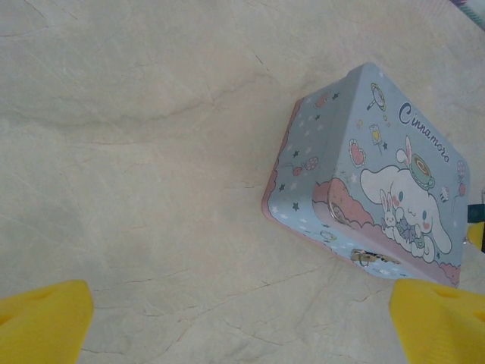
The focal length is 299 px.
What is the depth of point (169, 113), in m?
0.214
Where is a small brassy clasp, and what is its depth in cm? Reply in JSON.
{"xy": [369, 258], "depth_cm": 23.6}
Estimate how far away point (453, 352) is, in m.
0.068
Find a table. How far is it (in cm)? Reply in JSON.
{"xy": [137, 151], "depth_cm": 19.9}
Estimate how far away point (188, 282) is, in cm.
20.7
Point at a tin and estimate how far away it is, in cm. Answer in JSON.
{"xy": [379, 151], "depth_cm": 21.4}
